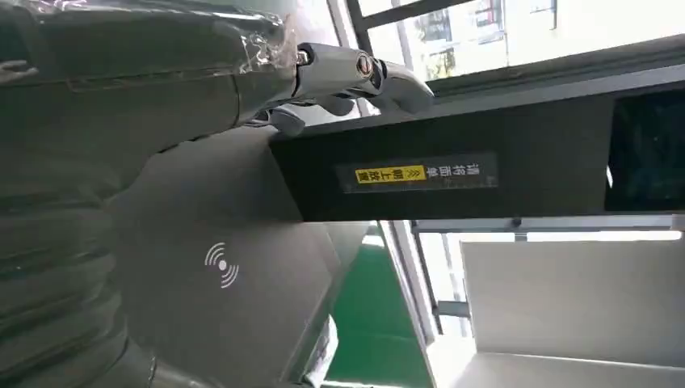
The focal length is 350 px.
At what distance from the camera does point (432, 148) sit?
0.389 m

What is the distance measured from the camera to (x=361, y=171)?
0.444m

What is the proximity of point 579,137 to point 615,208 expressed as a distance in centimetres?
8.7

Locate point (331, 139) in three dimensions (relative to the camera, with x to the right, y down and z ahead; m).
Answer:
(-0.020, -0.070, 0.433)

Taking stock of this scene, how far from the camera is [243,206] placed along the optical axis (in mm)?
436

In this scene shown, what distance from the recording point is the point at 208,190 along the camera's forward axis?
38.9 cm

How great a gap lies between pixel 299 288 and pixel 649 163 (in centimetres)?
45.0

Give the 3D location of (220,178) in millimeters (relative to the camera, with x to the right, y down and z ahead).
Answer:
(-149, -20, 405)

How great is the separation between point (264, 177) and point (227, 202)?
7.7 cm

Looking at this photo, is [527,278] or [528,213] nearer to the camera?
[528,213]

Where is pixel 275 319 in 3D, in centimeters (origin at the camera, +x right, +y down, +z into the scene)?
(-9.9, 17.1, 47.6)

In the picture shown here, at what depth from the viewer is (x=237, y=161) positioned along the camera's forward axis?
430 millimetres

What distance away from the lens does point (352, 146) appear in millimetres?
428

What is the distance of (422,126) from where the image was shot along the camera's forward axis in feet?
1.244

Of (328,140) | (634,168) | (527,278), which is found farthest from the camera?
(527,278)

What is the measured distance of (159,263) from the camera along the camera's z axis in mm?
323

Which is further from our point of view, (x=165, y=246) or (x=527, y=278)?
(x=527, y=278)

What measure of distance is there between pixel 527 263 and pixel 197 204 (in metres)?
2.781

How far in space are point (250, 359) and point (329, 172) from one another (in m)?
0.254

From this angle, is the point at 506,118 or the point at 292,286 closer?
the point at 506,118

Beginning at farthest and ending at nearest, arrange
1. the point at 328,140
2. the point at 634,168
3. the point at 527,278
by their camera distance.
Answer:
1. the point at 527,278
2. the point at 328,140
3. the point at 634,168

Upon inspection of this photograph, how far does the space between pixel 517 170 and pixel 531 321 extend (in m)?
3.072

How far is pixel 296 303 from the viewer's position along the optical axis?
1.722 feet
